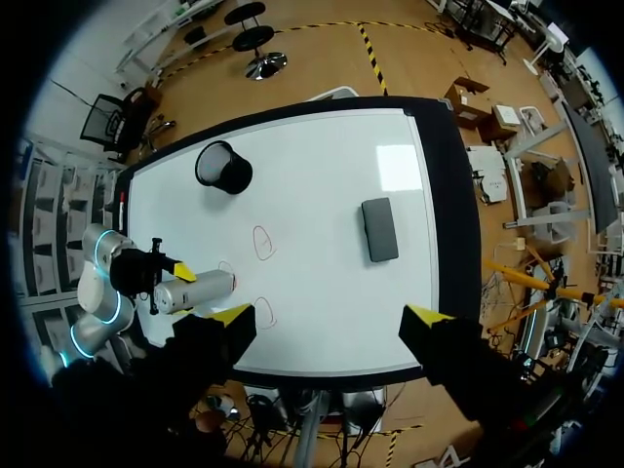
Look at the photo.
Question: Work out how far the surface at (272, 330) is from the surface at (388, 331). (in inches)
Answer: 9.7

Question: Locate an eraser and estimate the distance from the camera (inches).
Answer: (380, 229), 13.8 inches

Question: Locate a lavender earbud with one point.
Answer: no lavender earbud in this image

